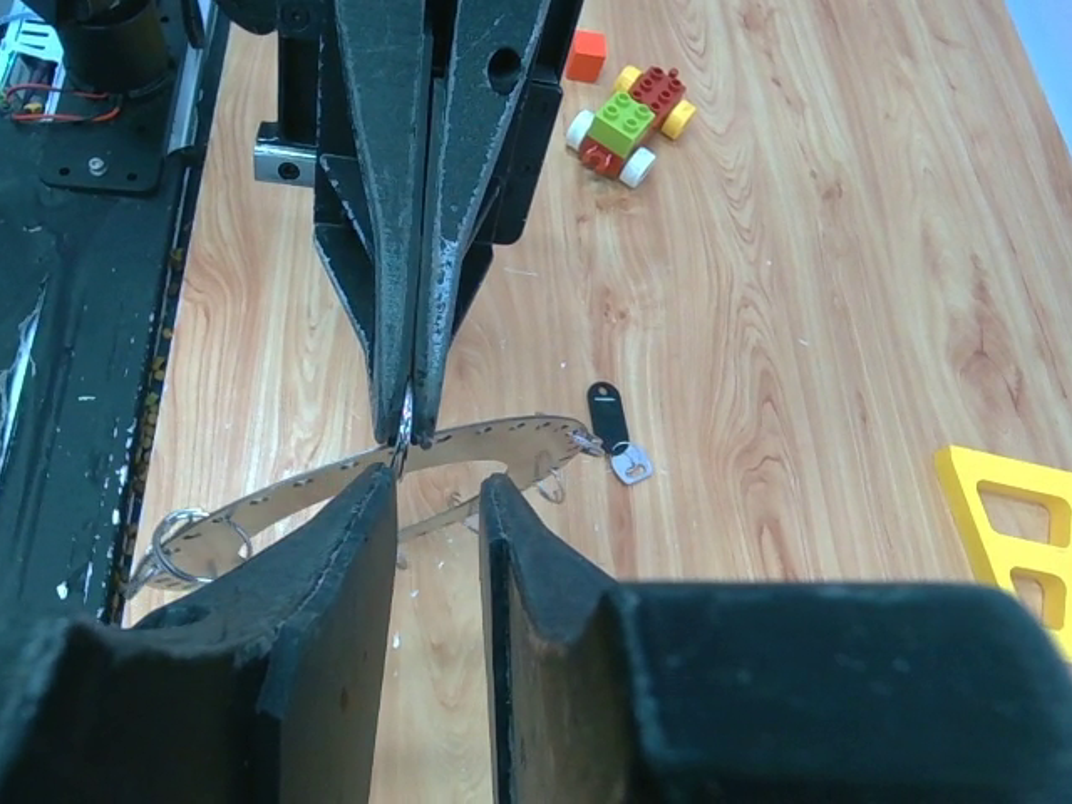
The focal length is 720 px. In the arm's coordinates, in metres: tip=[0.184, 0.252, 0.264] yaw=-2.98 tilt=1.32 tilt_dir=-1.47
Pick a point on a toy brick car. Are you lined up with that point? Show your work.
Toy brick car: at (647, 108)
Spot straight below the gripper: (363, 632)
Offset right in the picture ≈ 0.169 m
Offset up in the picture ≈ 0.337 m
Picture right, in the arm's axes = (cos(yaw), sin(yaw)) = (cos(-2.98), sin(-2.98)) = (-0.987, -0.161)
Picture up, in the arm's axes = (-sin(yaw), cos(yaw)) = (0.161, -0.987)
Move = offset right · picture right + offset up · picture up = 0.169 · (-0.987, -0.161) + 0.337 · (0.161, -0.987) = (-0.113, -0.360) m
New position = tip + move = (0.184, 0.252) + (-0.113, -0.360) = (0.071, -0.108) m
Distance to move = √((-0.113)² + (-0.360)²) = 0.377 m
Lined up (within 0.02 m)? 0.377 ≥ 0.02, so no
